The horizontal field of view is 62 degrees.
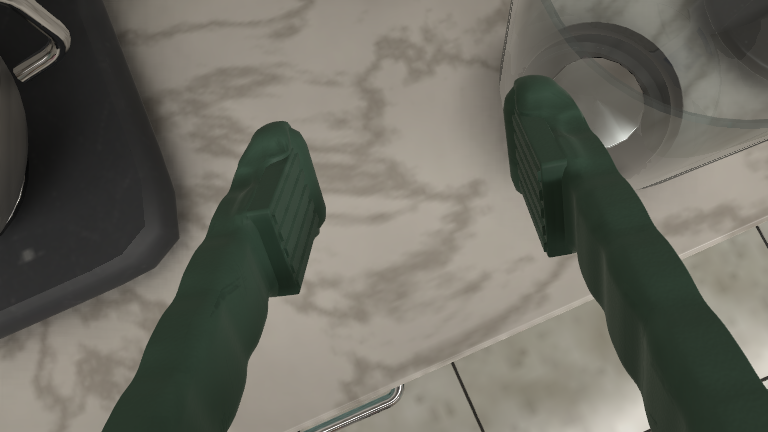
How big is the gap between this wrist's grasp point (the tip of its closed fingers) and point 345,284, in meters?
0.243

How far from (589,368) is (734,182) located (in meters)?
0.927

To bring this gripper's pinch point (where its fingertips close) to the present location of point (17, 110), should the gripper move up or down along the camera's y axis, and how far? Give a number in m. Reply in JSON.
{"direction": "up", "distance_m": 0.038}

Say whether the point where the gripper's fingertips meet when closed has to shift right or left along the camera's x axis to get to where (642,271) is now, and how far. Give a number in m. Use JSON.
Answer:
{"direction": "right", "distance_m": 0.034}

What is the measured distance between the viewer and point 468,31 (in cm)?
43.2

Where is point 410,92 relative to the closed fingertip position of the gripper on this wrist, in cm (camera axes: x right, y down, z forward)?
(1.1, -6.6, 25.1)

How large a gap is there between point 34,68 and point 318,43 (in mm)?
177

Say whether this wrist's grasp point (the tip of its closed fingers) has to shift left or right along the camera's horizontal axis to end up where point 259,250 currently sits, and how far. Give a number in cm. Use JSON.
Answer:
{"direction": "left", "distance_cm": 3.5}

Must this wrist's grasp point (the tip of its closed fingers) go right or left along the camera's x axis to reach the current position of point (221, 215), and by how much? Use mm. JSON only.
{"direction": "left", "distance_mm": 44}

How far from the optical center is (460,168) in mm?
417

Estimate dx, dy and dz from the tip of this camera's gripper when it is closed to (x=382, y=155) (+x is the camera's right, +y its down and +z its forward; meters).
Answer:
(-0.008, -0.024, 0.246)

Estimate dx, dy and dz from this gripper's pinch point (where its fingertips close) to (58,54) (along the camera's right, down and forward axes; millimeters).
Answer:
(-171, -65, 148)

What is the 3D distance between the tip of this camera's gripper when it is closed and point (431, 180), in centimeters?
24.2

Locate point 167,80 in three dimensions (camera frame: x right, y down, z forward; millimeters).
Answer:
(-148, -92, 439)

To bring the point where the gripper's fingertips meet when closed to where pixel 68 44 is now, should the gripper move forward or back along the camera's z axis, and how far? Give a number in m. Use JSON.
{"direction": "forward", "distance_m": 0.145}

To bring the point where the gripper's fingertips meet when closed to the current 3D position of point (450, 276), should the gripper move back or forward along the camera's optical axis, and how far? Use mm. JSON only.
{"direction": "forward", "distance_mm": 231}

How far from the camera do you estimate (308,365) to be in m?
0.403

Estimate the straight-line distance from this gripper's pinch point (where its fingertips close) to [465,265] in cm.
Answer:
24.0

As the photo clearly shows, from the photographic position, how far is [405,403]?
1.267 meters

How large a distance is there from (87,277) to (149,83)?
5.49 inches
